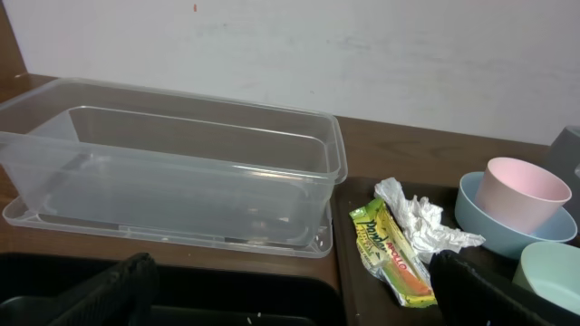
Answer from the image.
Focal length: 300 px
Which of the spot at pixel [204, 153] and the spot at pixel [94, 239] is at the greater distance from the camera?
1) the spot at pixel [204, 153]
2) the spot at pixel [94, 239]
1
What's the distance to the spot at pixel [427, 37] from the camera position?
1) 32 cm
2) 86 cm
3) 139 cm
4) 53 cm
4
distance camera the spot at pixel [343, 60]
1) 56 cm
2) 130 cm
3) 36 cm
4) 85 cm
1
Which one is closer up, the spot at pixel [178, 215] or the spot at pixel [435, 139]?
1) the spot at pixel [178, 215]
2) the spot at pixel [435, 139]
1
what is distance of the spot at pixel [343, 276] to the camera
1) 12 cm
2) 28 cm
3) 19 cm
2
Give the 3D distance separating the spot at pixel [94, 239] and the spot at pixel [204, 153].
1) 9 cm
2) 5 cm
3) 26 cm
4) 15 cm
4
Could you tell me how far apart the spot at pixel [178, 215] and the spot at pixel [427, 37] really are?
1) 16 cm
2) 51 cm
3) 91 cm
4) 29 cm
2
